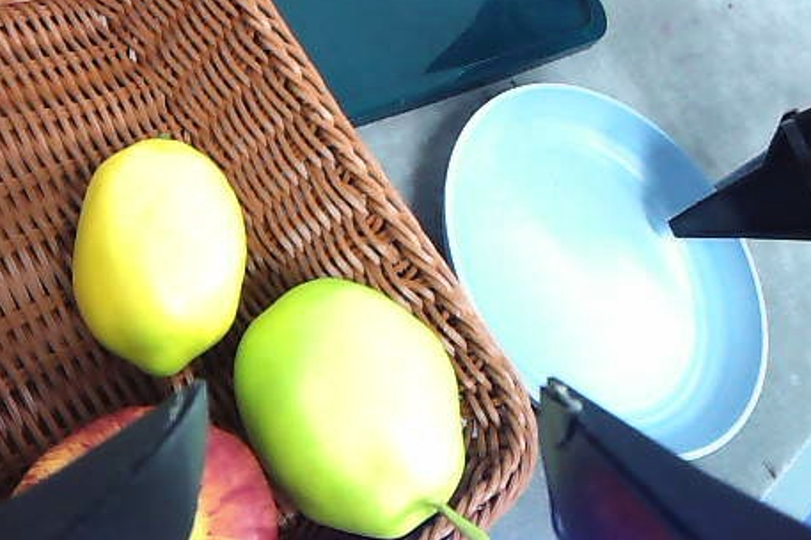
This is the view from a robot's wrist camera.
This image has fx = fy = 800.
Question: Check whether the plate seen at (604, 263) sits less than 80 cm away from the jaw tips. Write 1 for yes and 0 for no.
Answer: 1

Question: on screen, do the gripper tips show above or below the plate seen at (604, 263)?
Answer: below

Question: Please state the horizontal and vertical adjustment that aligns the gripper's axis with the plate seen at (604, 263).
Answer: 12.0 cm right, 8.8 cm down

